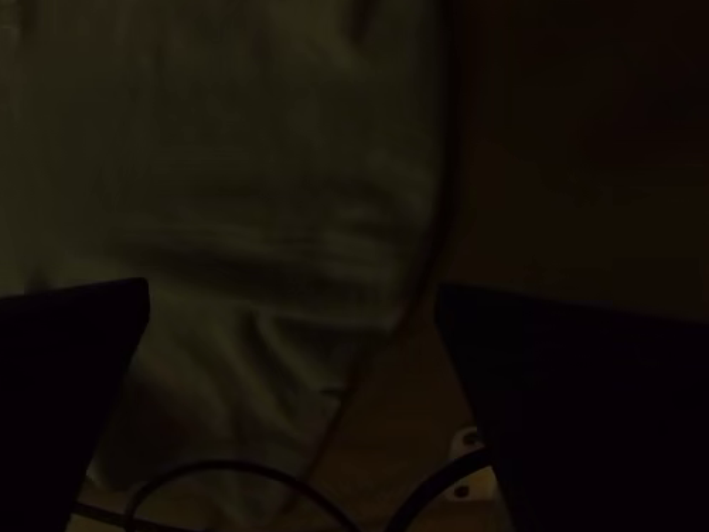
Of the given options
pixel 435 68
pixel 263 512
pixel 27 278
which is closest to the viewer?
pixel 435 68

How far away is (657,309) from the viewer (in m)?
0.17

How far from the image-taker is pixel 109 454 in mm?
202

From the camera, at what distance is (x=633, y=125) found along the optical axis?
0.453 ft

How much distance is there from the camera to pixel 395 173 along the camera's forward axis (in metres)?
0.15

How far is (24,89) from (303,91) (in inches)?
4.31

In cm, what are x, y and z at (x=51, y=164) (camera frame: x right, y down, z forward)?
(-11.6, -3.5, 15.8)

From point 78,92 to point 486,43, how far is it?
13.9 cm

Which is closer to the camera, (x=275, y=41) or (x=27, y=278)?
(x=275, y=41)

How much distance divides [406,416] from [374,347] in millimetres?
40

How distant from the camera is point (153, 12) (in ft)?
0.42

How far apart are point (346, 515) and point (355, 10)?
233 millimetres

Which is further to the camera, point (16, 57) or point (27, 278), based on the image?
point (27, 278)

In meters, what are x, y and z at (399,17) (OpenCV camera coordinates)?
(0.014, -0.070, 0.125)

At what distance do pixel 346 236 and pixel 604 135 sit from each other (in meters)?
0.09

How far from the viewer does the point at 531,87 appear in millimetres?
136

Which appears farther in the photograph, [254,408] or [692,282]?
[254,408]

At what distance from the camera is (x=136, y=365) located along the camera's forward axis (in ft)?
0.65

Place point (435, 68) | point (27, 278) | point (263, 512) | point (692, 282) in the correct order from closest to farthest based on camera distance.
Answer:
point (435, 68) < point (692, 282) < point (27, 278) < point (263, 512)

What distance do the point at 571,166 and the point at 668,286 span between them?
0.233ft

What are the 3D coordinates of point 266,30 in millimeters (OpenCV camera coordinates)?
(-25, -70, 131)

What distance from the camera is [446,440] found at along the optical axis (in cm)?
20.3

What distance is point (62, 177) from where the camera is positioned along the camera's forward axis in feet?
0.52
